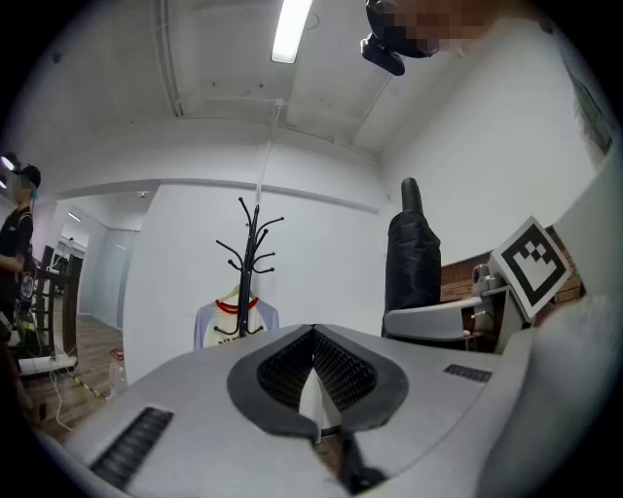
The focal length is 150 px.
Work out how far the point at (279, 307) is from the camera's viewpoint. Report lengths in m.
Answer:
1.01 meters
Report the depth value at the point at (184, 233). Report lengths in m.
Answer:
1.00 meters
How far from the camera would you say the point at (202, 159) is (m)?
Answer:
1.21 meters
which is deeper the point at (240, 180) or the point at (338, 155)
Answer:
the point at (338, 155)
Say whether the point at (373, 123) is located less than 3 meters from the camera that shot this.
Answer:
yes
